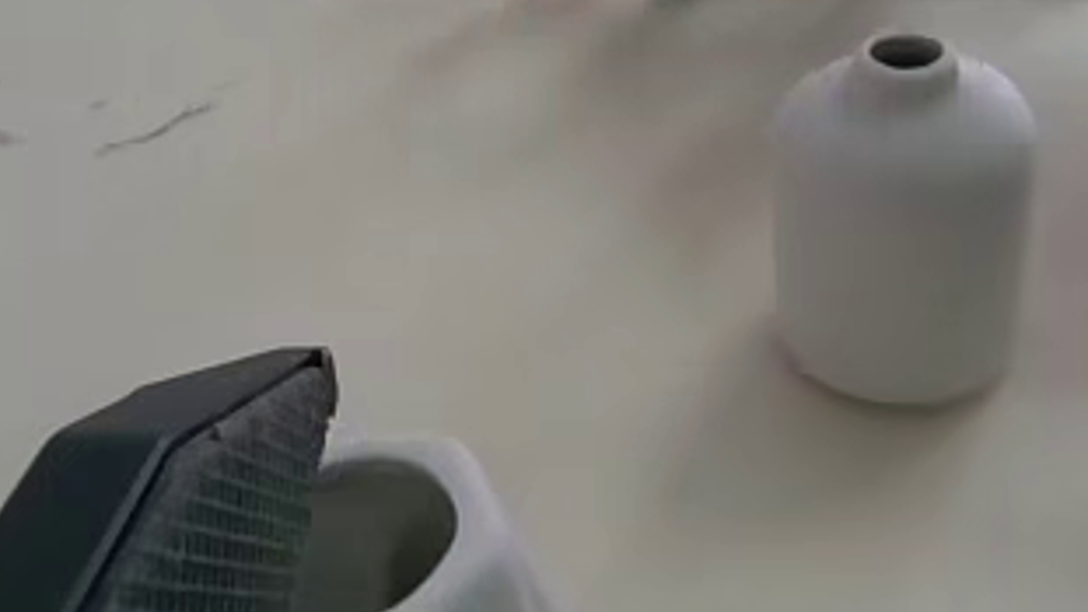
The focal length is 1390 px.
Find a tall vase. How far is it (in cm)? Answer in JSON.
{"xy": [907, 138], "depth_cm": 32.8}
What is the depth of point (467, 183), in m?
0.486
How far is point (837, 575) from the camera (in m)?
0.334
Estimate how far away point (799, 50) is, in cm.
53.3
